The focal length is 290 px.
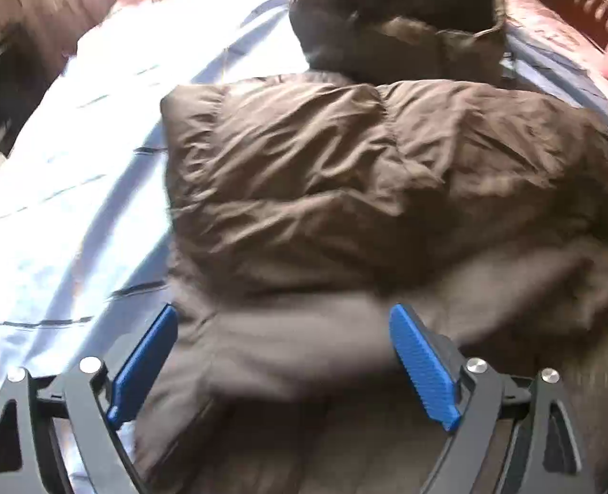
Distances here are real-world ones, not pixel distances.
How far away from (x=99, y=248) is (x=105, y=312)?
0.075 metres

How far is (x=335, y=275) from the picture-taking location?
5.56 inches

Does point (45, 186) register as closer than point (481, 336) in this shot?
No

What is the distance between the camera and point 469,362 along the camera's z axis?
0.236 ft

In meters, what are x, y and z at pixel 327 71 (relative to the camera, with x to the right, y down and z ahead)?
(0.029, -0.192, 0.278)

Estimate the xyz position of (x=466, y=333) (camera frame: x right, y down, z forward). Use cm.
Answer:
(7.5, 4.0, 11.5)

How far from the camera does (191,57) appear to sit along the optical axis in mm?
397

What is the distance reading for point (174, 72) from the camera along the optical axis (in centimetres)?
38.2

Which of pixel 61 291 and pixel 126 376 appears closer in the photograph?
pixel 126 376

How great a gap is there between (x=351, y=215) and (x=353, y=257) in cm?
2.1

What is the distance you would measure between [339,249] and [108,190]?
0.287 metres

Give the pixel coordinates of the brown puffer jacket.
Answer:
[378, 171]

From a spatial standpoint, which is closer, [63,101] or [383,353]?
[383,353]

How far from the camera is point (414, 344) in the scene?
91mm

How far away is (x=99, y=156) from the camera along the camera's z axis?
0.309 m

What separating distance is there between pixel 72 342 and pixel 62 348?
18 millimetres

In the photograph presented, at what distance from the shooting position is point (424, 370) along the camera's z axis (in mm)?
81

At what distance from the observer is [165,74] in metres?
0.384
